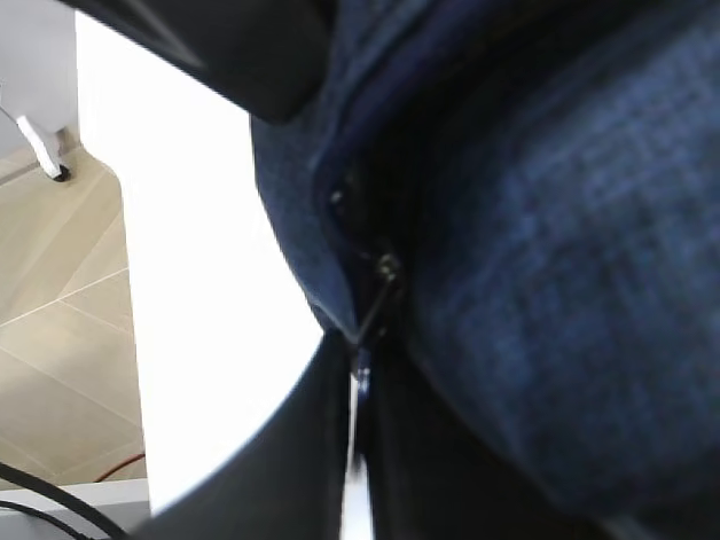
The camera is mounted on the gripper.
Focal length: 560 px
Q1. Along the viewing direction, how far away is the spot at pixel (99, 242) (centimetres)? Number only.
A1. 163

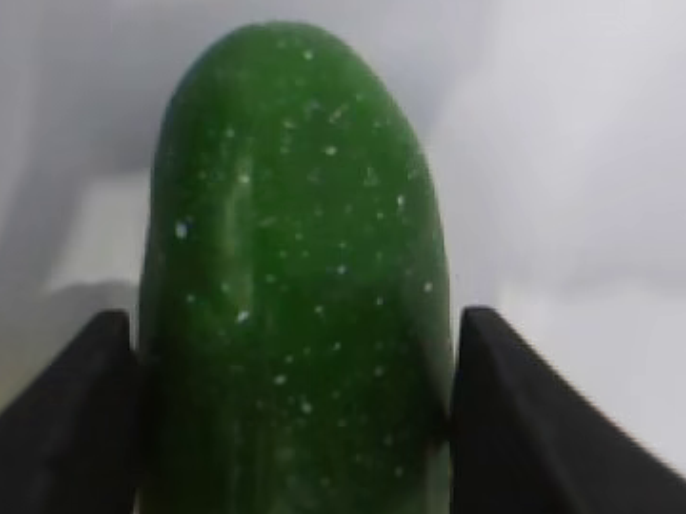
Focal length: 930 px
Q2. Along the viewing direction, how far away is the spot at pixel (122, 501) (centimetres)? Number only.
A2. 10

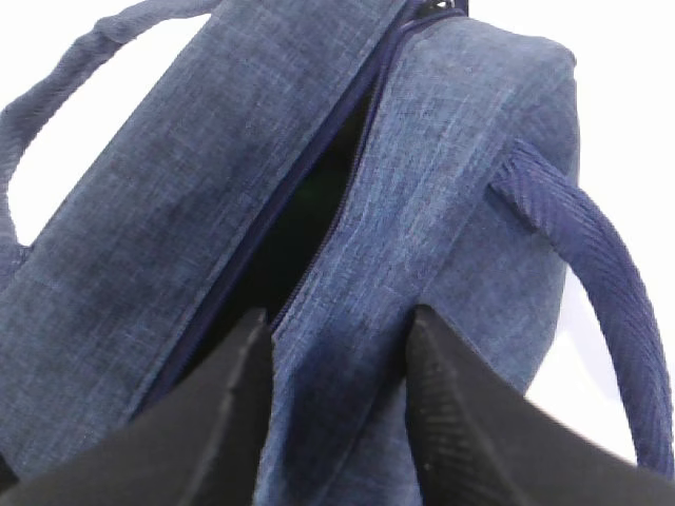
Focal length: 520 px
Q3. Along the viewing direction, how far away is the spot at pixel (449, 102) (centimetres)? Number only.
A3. 12

